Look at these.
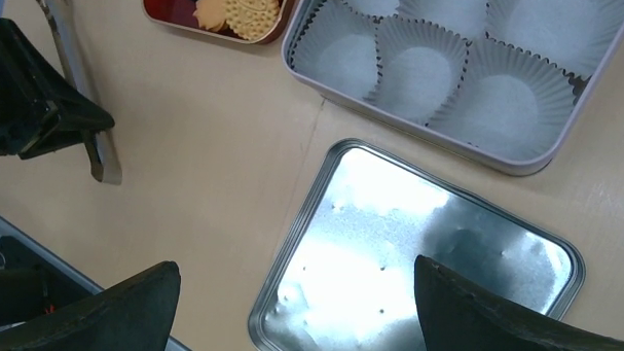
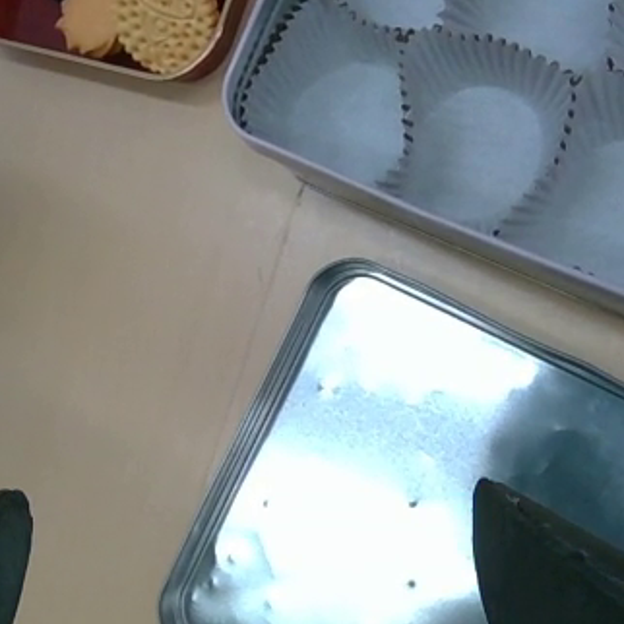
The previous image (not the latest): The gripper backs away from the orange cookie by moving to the right.
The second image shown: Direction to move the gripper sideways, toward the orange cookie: left.
